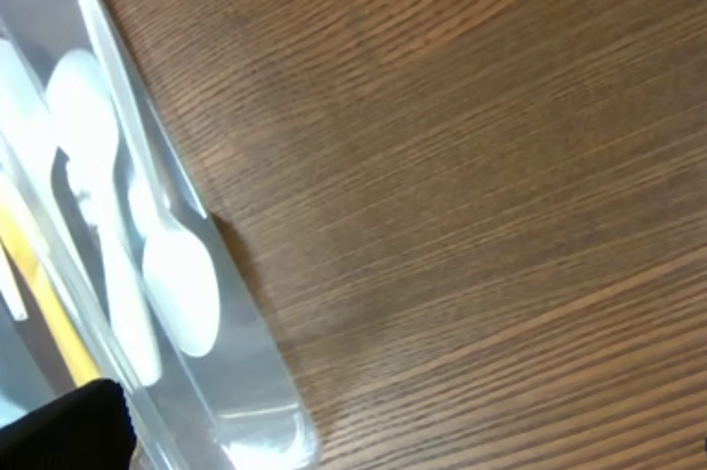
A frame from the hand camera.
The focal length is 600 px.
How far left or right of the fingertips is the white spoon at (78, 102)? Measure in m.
0.154 to the left

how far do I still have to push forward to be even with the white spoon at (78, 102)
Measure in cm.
18.7

